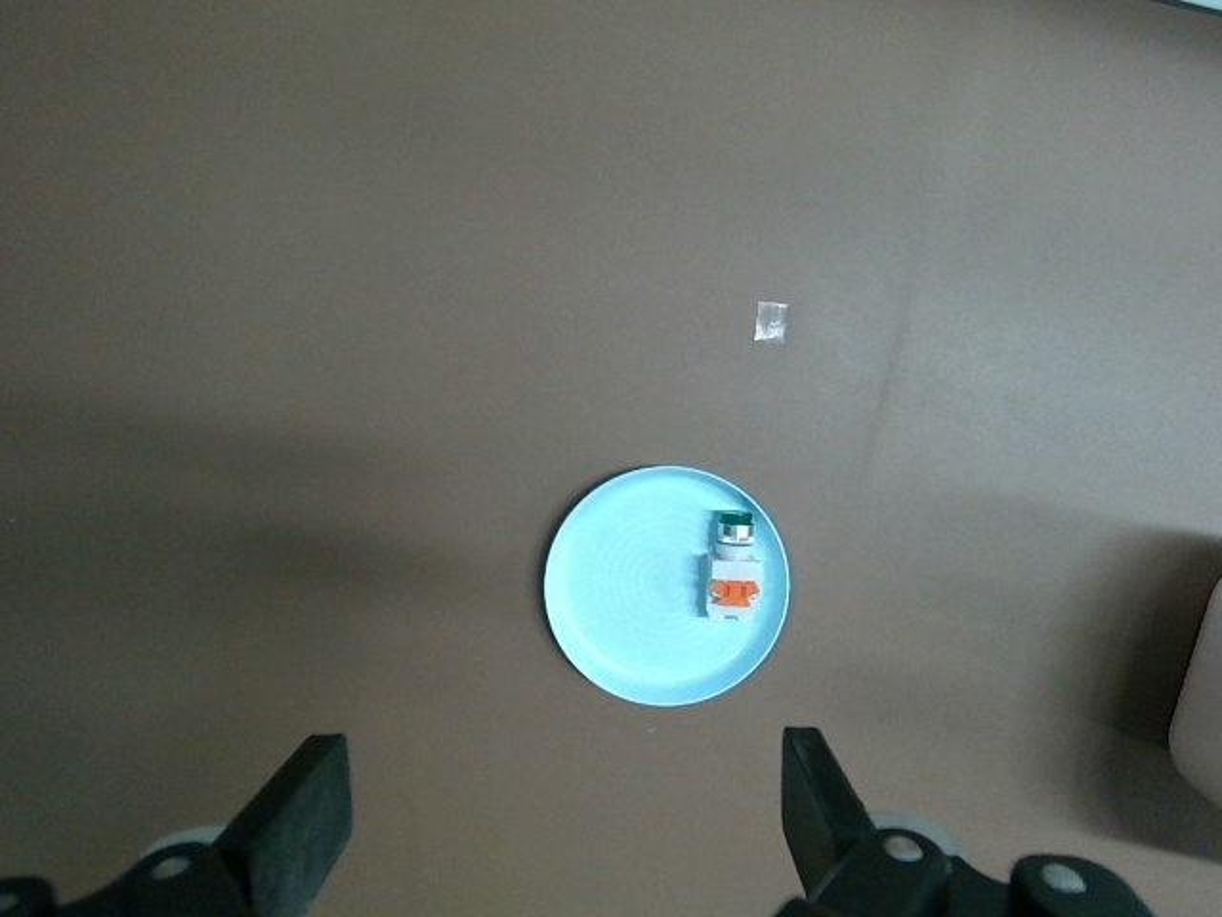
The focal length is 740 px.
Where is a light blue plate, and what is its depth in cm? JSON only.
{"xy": [625, 572], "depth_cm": 56.8}
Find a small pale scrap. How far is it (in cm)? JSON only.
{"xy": [774, 314], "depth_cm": 55.1}
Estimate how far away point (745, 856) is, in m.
0.594
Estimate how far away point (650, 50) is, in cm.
53.2
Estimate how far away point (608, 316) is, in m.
0.551
